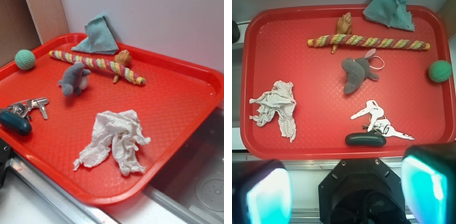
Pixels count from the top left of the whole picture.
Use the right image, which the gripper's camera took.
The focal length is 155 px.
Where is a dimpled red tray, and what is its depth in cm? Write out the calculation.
Position in the image: (299, 140)
Opposite edges: (241, 85), (452, 78)
Size in the image = sqrt((452 - 241)^2 + (85 - 78)^2) = 211 px
Real size ≈ 41.9 cm
Distance from the camera = focal length * real size / size in the image = 155 * 41.9 / 211 = 30.8 cm
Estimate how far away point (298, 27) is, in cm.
31.7
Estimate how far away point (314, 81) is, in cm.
30.8
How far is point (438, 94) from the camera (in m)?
0.308
